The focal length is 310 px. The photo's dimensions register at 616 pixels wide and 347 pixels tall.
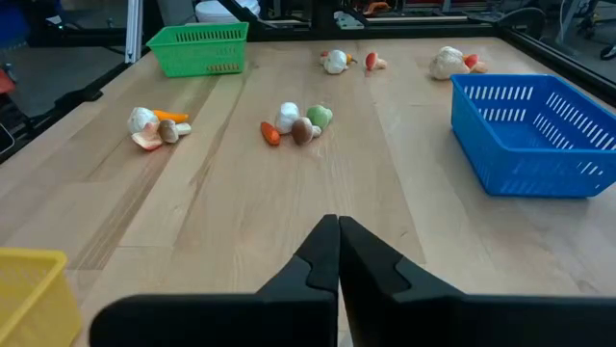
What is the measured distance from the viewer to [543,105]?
33.8 centimetres

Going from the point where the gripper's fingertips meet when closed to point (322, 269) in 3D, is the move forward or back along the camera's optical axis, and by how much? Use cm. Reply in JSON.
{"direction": "back", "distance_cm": 4.2}

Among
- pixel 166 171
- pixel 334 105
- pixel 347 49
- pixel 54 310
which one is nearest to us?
pixel 54 310

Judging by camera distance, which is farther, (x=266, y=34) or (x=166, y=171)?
(x=266, y=34)

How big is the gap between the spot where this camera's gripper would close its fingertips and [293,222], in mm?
152

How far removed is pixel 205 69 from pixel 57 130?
22.3cm

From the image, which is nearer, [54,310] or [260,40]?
[54,310]

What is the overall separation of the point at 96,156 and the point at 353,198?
0.284 meters

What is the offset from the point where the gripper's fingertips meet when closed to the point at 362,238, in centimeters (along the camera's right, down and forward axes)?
(0.4, -0.1, -2.3)

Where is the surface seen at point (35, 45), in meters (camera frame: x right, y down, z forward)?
(-0.592, -0.276, 0.663)

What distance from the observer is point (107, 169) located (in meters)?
0.320

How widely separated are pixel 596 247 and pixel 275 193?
0.830 feet

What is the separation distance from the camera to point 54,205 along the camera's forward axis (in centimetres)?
27.9

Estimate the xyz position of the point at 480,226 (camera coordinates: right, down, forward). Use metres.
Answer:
(0.136, 0.042, 0.248)

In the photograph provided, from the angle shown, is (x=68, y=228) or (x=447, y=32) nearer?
(x=68, y=228)

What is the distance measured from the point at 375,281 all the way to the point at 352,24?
0.689 meters

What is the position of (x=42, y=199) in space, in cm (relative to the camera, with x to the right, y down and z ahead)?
(-24.9, 2.3, 28.7)

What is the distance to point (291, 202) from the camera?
27.5 cm

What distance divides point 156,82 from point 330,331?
55.5 centimetres

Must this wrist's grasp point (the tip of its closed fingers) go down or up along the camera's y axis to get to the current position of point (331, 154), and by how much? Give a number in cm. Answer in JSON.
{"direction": "up", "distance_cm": 4.0}

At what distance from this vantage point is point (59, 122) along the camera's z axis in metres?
0.404

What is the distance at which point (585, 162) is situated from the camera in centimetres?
23.2

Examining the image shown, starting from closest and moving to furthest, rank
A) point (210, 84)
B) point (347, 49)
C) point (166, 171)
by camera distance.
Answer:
point (166, 171) → point (210, 84) → point (347, 49)

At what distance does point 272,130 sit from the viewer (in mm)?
349

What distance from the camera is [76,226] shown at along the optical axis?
0.260 m

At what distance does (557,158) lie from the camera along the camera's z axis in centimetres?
23.0

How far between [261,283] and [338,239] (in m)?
0.147
